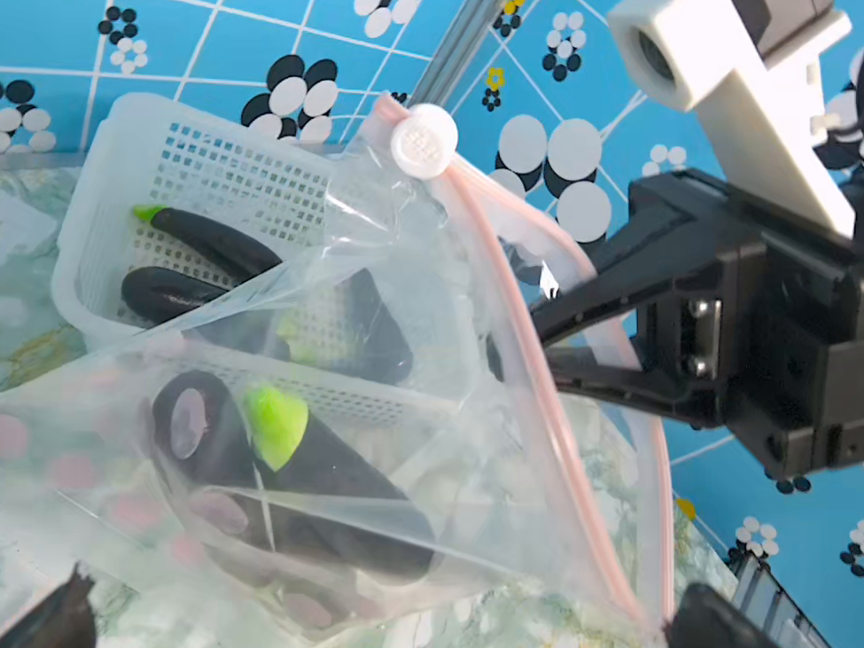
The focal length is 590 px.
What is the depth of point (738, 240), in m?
0.183
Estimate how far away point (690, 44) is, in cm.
15.7
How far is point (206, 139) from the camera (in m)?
0.581
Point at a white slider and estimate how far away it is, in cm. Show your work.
Location: (423, 139)
Endpoints: (402, 169), (449, 116)
Apparent size = √((449 - 402)² + (169 - 116)²) = 71 px
Physical size ≈ 1.7 cm
Depth = focal length × physical size / apparent size = 590 × 1.7 / 71 = 14.1 cm
